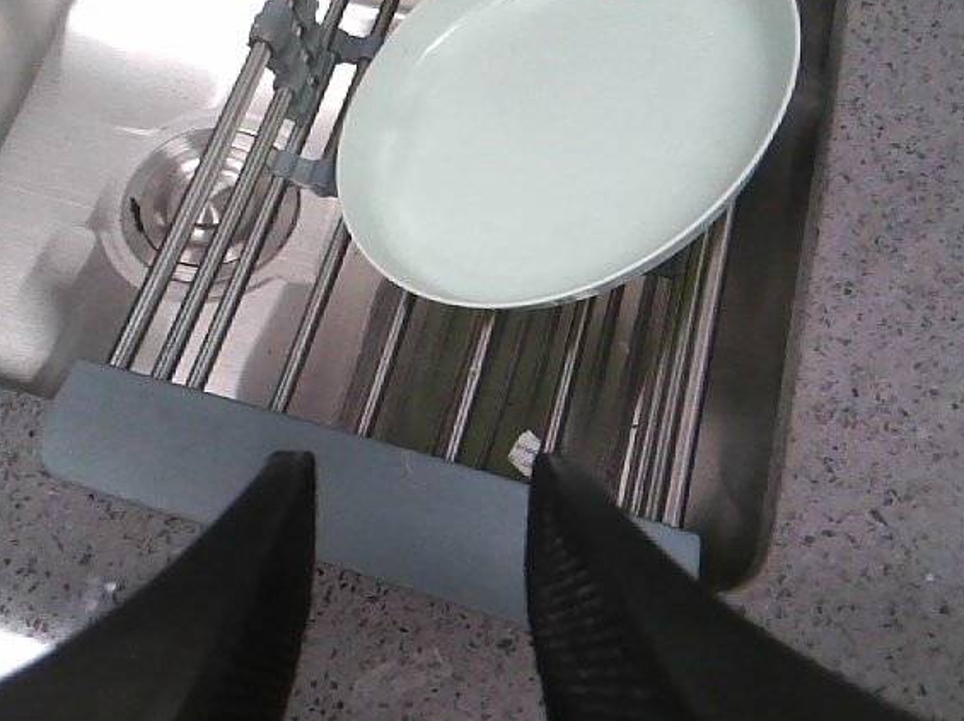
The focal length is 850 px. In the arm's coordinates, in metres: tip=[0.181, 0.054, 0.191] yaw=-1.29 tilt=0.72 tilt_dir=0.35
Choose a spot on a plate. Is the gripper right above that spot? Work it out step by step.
Plate: at (563, 109)
Spot straight below the gripper: (442, 563)
Gap right in the picture ≈ 0.047 m
Gap up in the picture ≈ 0.182 m
Picture right, in the arm's axes = (cos(yaw), sin(yaw)) = (cos(-1.29), sin(-1.29)) = (0.277, -0.961)
Picture up, in the arm's axes = (-sin(yaw), cos(yaw)) = (0.961, 0.277)
Move = gap right × picture right + gap up × picture up = 0.047 × (0.277, -0.961) + 0.182 × (0.961, 0.277) = (0.188, 0.005) m
Goal = tip + move = (0.181, 0.054) + (0.188, 0.005) = (0.369, 0.059) m
Length of the move = √(0.188² + 0.005²) = 0.188 m
Lined up (within 0.02 m)? 0.188 ≥ 0.02, so no
